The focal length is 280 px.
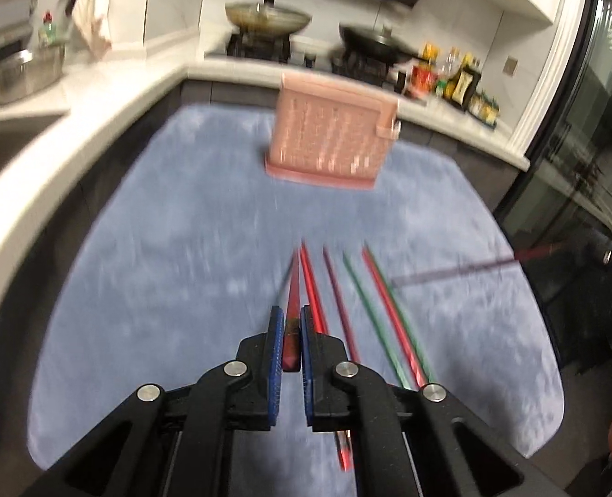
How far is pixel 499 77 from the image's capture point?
97.9 centimetres

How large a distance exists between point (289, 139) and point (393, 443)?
1.259 ft

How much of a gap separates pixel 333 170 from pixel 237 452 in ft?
1.256

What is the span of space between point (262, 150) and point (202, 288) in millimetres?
280

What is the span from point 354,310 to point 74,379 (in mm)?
291

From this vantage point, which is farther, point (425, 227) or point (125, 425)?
point (425, 227)

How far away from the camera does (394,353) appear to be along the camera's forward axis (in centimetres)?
26.9

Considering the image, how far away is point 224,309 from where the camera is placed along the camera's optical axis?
261mm

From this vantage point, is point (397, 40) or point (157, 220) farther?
point (397, 40)

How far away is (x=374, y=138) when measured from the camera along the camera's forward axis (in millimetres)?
385

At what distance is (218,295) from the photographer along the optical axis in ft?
0.882

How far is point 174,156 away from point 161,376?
329 millimetres

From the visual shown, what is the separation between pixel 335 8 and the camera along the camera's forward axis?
3.010 ft

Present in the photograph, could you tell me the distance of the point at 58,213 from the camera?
261mm

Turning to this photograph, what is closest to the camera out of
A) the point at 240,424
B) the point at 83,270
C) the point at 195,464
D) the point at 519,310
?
the point at 195,464

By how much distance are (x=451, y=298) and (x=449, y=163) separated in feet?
1.485

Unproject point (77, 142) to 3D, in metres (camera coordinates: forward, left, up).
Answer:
(0.274, 0.311, 0.143)

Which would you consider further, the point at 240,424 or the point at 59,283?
the point at 59,283

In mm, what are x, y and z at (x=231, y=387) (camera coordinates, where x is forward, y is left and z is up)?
(69, 20, -38)

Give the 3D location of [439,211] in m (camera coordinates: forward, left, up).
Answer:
(0.473, -0.243, 0.066)

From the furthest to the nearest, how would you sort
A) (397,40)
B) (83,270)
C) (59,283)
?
1. (397,40)
2. (59,283)
3. (83,270)

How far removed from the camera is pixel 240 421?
0.062 meters

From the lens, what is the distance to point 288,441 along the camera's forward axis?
195 millimetres
